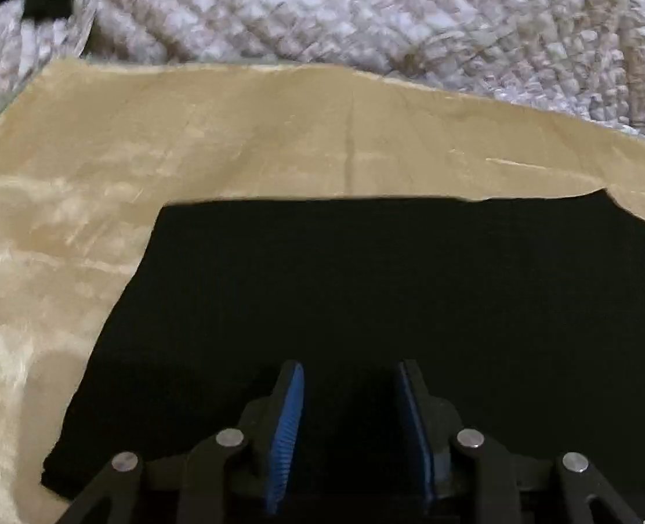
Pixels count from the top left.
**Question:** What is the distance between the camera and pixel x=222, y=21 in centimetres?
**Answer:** 37.4 cm.

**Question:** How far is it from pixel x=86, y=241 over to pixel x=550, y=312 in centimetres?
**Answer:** 25.6 cm.

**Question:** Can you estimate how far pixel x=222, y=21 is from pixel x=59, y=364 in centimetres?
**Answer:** 43.6 cm.

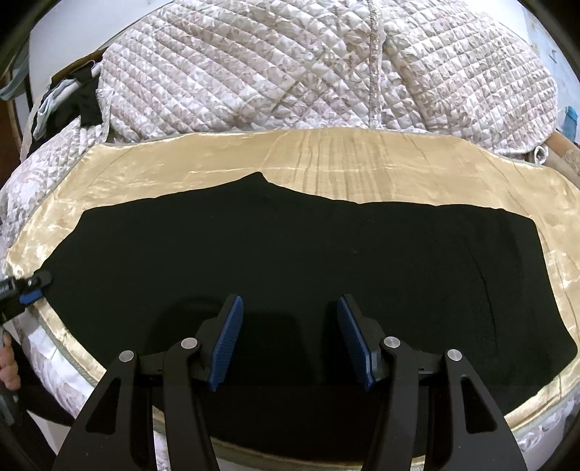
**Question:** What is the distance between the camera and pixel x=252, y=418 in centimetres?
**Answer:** 8.3 cm.

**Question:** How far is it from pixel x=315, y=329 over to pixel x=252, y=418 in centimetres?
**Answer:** 6.0 cm.

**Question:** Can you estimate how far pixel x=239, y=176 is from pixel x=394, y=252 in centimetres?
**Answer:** 21.1 cm.

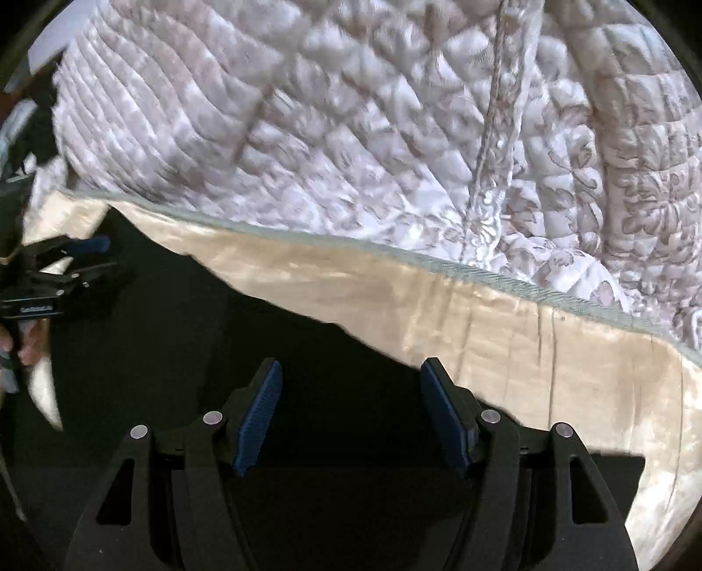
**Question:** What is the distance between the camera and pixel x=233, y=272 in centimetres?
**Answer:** 16.9 cm.

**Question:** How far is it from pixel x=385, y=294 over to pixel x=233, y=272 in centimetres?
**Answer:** 10.1 cm.

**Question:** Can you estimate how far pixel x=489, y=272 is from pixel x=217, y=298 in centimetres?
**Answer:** 17.1 cm.

